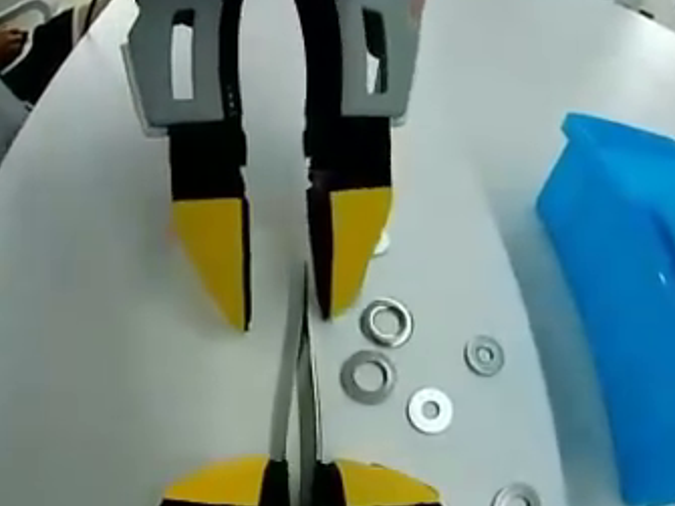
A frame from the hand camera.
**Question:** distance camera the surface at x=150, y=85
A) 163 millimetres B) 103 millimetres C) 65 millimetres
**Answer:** B

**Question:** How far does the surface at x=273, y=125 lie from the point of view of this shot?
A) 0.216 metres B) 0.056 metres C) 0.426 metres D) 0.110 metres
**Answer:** A

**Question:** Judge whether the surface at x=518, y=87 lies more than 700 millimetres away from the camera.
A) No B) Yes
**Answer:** A

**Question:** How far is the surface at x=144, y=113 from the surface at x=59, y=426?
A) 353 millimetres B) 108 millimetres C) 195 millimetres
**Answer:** B

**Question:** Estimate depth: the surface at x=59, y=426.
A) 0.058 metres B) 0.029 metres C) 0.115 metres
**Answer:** C

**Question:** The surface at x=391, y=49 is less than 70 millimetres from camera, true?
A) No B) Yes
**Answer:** A

